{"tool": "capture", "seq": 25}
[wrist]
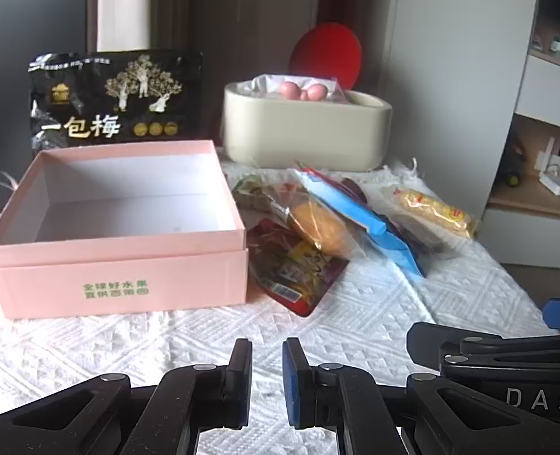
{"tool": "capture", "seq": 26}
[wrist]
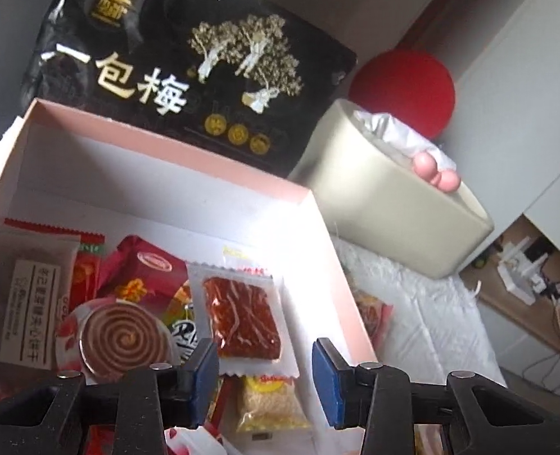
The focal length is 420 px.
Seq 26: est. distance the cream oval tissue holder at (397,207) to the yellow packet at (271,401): 24.9 cm
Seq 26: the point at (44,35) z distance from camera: 25.5 cm
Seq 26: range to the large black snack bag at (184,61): 29.6 cm
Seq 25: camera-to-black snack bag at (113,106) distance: 50.5 cm
